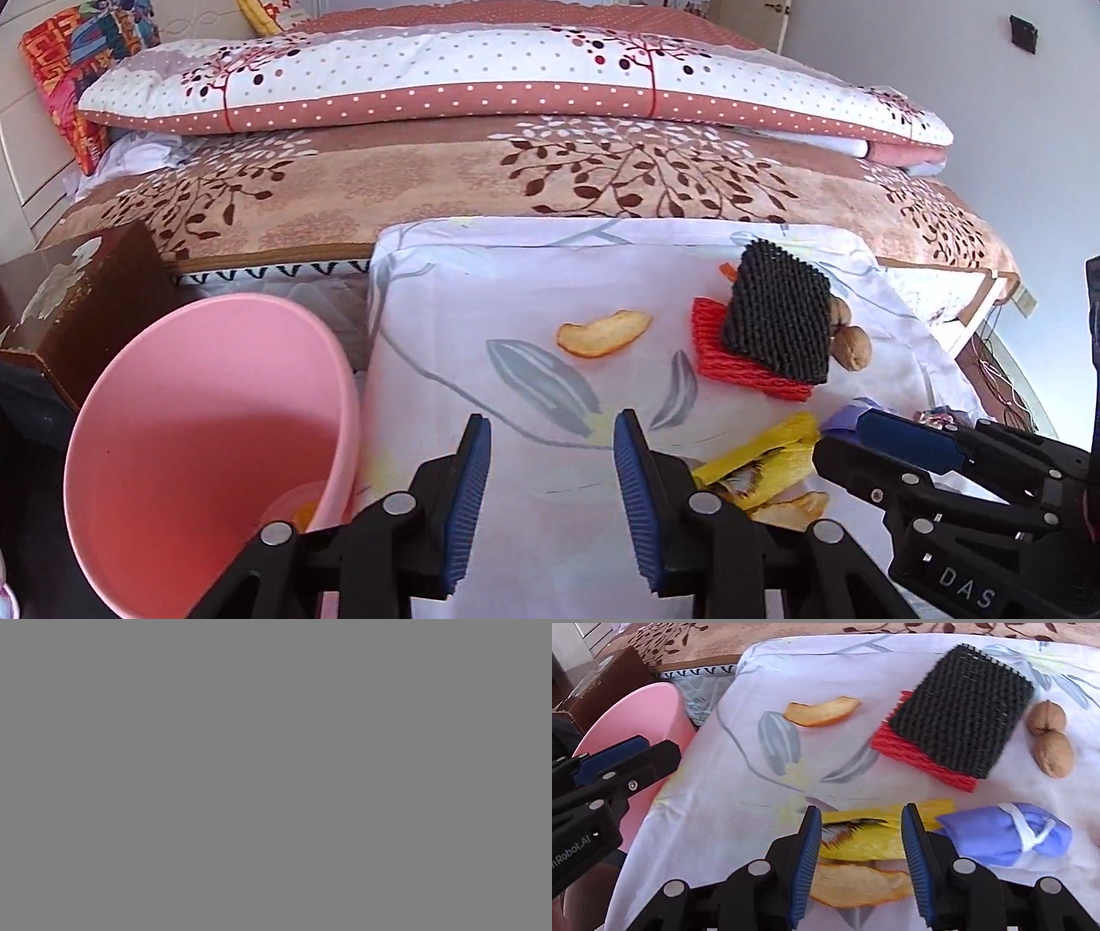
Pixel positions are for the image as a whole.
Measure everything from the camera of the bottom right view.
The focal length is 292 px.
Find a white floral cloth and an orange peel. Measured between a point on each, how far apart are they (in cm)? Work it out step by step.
White floral cloth: at (732, 774), depth ≈ 23.9 cm
Orange peel: at (821, 712), depth ≈ 25.8 cm
Offset across the image ≈ 9.7 cm
Depth offset = 25.8 − 23.9 = 1.9 cm
Straight-line distance = √(offset across the image² + depth offset²) = √(9.7² + 1.9²) = 9.9 cm
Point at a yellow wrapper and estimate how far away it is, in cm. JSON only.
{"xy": [860, 839], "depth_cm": 16.5}
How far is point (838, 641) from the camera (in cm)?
34.0
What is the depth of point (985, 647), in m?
0.296
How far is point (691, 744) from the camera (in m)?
0.267
